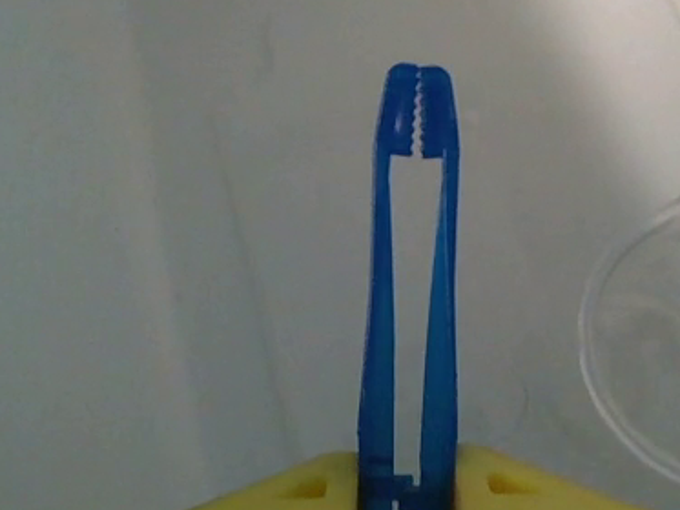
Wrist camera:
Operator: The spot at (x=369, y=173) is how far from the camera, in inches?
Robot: 7.8 in
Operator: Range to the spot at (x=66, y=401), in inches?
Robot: 7.6 in
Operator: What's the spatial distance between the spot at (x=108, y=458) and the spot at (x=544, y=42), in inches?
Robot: 6.4 in
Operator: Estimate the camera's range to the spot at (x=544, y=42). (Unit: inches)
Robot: 7.9 in
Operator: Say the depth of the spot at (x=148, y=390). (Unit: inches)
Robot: 7.5 in
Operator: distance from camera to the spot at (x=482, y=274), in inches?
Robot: 7.3 in
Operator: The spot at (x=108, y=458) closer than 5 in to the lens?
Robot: no
